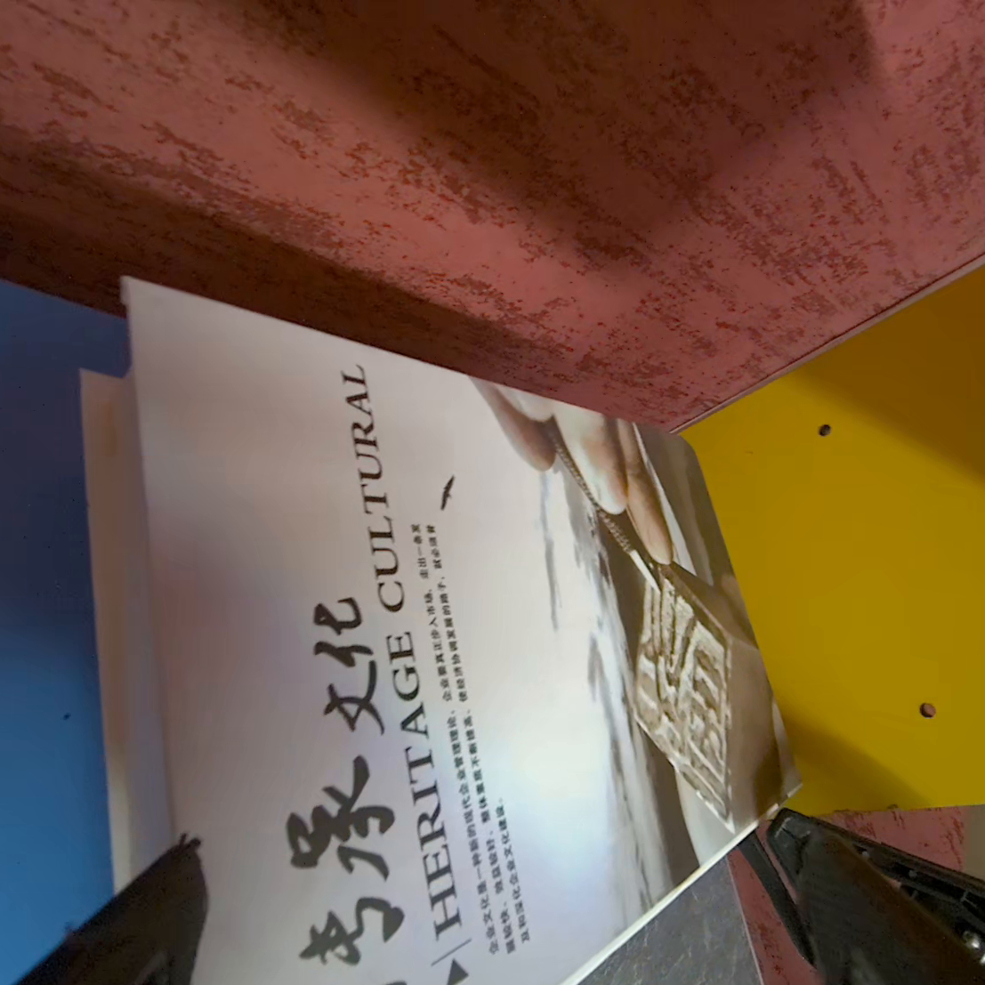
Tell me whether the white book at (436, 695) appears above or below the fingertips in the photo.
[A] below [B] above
B
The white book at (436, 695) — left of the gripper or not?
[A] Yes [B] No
A
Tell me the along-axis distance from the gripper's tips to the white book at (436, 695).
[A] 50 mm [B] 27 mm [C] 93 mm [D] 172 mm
A
